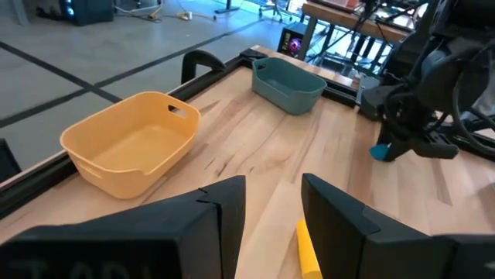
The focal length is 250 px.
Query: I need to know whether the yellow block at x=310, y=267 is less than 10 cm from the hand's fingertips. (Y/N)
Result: N
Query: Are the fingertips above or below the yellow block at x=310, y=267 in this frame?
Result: above
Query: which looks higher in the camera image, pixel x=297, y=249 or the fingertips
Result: the fingertips
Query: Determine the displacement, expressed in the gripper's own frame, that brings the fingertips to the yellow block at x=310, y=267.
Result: 5.0 cm to the right / 14.8 cm down / 9.6 cm forward
